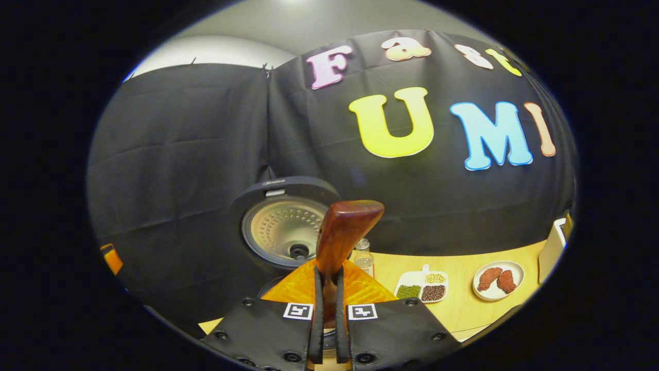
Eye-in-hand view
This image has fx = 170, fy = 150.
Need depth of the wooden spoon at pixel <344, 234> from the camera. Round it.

I'd estimate 0.09 metres.

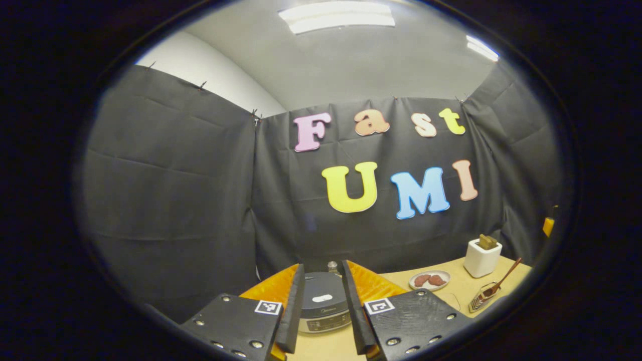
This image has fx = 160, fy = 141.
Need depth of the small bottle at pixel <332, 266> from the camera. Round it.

I'd estimate 0.66 metres.

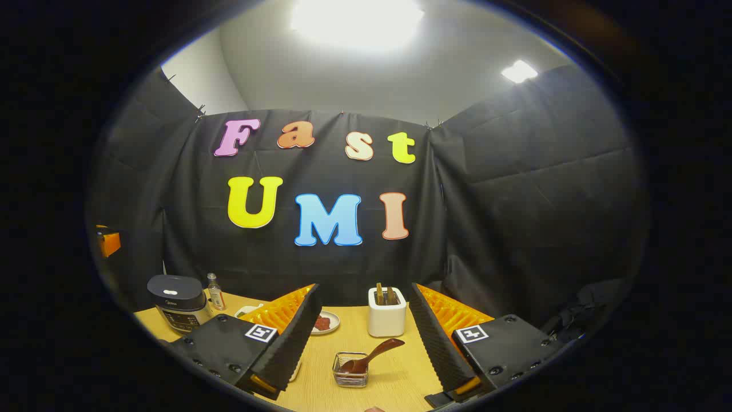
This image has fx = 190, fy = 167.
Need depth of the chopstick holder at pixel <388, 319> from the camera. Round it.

I'd estimate 0.48 metres.

